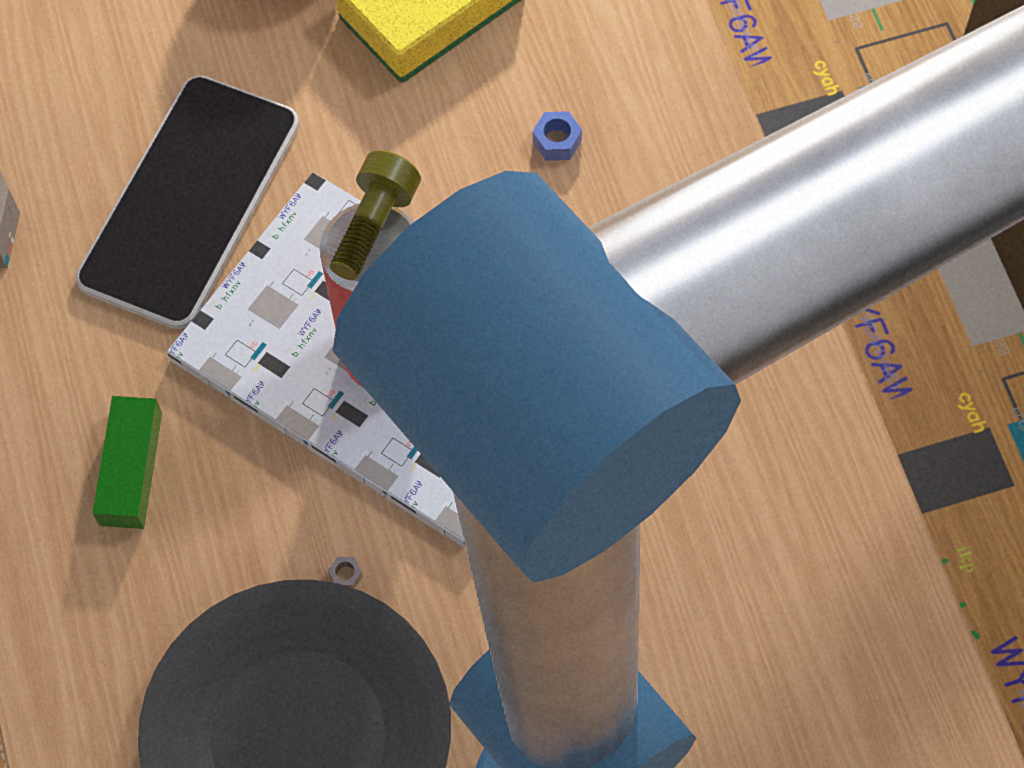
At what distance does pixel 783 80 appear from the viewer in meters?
2.01

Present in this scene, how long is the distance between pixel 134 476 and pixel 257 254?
154mm

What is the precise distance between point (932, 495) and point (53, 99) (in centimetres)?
88.6

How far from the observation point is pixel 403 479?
3.838ft

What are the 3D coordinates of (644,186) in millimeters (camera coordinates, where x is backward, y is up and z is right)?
(-1257, 117, 79)

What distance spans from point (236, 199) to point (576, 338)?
739mm

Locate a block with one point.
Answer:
(127, 462)

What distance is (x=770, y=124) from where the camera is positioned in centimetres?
198.7

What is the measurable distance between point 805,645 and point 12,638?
1.409ft

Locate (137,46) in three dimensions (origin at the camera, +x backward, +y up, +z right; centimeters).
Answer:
(-130.2, 20.8, -23.0)

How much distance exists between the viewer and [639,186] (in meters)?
1.26

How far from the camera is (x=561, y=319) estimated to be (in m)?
0.54

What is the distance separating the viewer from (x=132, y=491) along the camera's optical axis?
116.1 centimetres

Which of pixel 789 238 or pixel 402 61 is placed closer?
pixel 789 238

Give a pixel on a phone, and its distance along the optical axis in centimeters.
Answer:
(188, 202), 124.8 centimeters

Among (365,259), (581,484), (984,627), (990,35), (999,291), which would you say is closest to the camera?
(581,484)

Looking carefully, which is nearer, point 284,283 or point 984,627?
point 284,283

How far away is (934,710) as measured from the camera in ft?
3.69

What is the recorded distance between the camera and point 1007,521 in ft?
5.98
